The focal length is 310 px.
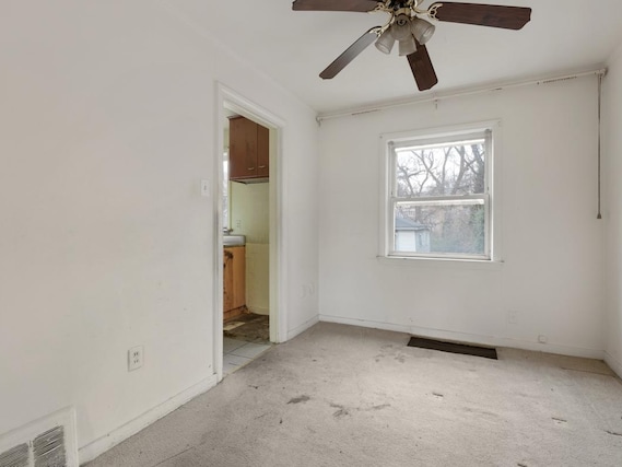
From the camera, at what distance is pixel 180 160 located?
1.92 m

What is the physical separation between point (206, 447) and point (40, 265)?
1.13m

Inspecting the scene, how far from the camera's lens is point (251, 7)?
1827 mm

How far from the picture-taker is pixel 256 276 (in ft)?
13.1

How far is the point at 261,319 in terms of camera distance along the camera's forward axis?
12.3 ft

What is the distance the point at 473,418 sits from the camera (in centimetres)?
172

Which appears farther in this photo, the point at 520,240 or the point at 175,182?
the point at 520,240

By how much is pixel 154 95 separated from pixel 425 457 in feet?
7.71

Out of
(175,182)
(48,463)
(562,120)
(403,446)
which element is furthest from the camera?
(562,120)

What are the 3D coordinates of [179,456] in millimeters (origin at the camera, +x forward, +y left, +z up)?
(1484, 619, -1058)

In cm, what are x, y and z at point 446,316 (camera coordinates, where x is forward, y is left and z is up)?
(296, -134, -82)

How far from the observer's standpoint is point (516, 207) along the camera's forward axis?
2.67m

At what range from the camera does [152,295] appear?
177 cm

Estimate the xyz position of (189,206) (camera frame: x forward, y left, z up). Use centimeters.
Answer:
(198, 77, 17)

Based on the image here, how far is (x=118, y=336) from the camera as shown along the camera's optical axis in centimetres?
161

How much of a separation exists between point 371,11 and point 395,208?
2028 mm

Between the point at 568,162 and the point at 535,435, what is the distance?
7.05 feet

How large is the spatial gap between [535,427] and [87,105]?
2813mm

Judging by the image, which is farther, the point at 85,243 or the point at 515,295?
the point at 515,295

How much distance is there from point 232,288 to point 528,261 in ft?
10.3

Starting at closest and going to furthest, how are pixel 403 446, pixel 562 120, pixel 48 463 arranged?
pixel 48 463 → pixel 403 446 → pixel 562 120

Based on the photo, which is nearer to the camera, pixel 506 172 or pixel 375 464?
pixel 375 464

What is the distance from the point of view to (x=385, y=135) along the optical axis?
3217 millimetres
